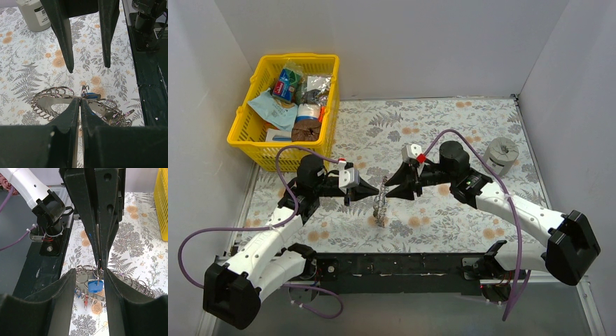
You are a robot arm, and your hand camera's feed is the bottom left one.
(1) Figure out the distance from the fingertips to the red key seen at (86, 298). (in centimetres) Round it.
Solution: Around 24cm.
